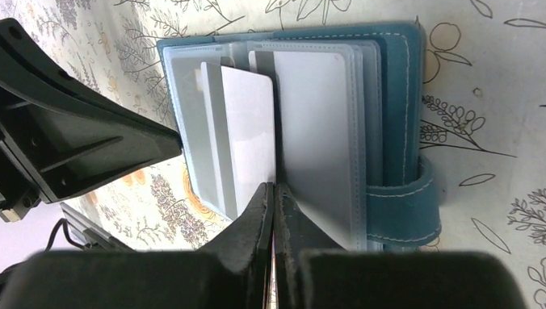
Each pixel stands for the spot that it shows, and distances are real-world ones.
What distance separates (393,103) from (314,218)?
5.7 cm

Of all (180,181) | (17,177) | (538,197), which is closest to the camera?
(538,197)

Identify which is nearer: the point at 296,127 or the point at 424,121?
the point at 424,121

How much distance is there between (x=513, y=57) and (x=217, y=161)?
139 millimetres

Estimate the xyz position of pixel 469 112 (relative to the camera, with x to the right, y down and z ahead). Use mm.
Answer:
(57, -12, 100)

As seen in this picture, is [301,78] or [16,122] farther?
[16,122]

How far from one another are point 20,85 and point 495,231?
221 mm

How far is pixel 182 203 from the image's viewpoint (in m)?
0.275

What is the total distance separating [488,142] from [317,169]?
5.6 cm

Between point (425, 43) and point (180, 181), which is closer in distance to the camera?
point (425, 43)

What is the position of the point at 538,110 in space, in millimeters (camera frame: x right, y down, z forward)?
(68, -11, 88)

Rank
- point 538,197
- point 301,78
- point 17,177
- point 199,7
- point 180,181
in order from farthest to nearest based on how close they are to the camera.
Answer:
point 180,181 → point 17,177 → point 199,7 → point 301,78 → point 538,197

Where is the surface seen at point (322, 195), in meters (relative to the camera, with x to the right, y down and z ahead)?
(0.019, 0.015, 0.132)

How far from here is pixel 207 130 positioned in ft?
0.605

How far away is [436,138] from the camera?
110mm

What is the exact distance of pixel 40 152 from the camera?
0.202 meters

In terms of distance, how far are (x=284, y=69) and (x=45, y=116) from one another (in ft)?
0.489

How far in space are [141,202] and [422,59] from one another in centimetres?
30.9

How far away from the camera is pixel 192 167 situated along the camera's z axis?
0.695ft

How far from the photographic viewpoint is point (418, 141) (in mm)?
112

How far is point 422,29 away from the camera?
101 mm

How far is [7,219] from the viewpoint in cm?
19.6

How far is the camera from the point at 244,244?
0.267 ft
